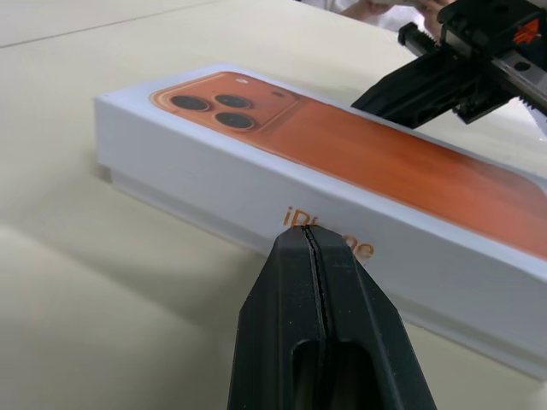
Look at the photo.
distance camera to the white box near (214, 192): 4.3 inches
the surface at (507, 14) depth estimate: 5.9 inches
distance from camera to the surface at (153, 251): 4.5 inches
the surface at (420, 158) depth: 5.4 inches
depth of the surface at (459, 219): 3.8 inches
